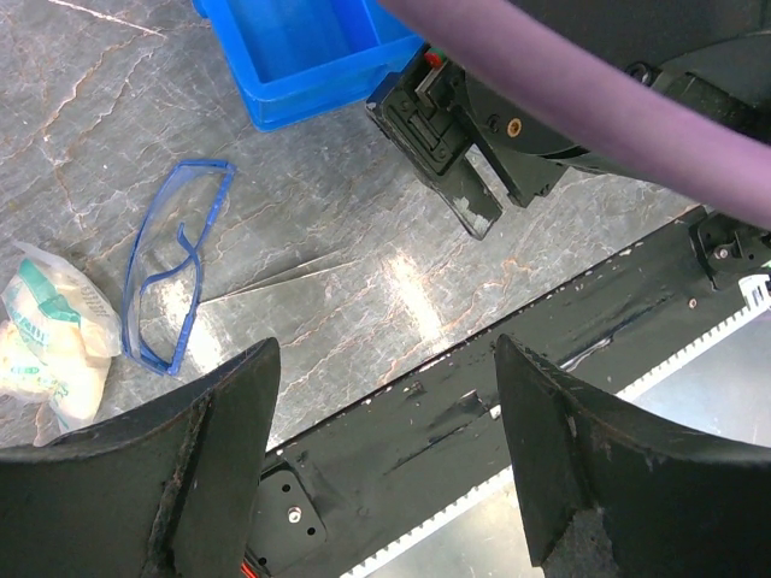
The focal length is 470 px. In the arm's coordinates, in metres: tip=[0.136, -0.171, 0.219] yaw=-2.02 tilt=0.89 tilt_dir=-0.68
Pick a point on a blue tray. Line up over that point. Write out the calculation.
Blue tray: at (277, 57)
Where the gripper would land: (314, 310)
Offset right in the picture ≈ -0.026 m
Offset up in the picture ≈ 0.180 m
Picture right, in the arm's axes = (cos(yaw), sin(yaw)) = (cos(-2.02), sin(-2.02)) = (-0.434, -0.901)
Picture up, in the arm's axes = (-sin(yaw), cos(yaw)) = (0.901, -0.434)
Move = offset right · picture right + offset up · picture up = -0.026 · (-0.434, -0.901) + 0.180 · (0.901, -0.434) = (0.173, -0.055) m
New position = tip + move = (0.136, -0.171) + (0.173, -0.055) = (0.309, -0.226) m
Length of the move = √(0.173² + (-0.055)²) = 0.182 m
Lined up to begin with (within 0.02 m)? 0.182 ≥ 0.02, so no
